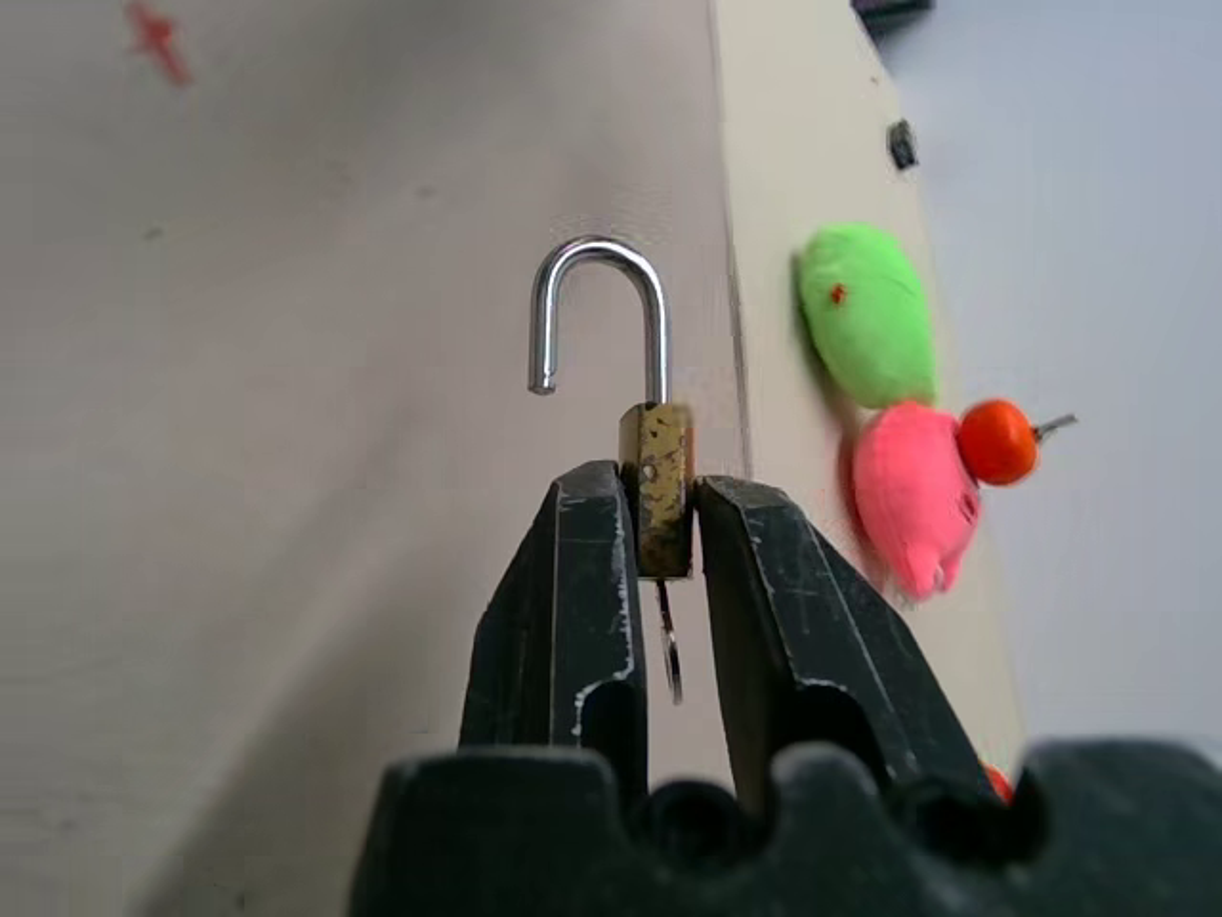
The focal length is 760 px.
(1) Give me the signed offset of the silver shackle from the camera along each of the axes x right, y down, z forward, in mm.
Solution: 2, -32, 118
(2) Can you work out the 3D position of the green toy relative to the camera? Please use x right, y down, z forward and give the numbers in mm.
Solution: 118, -74, 347
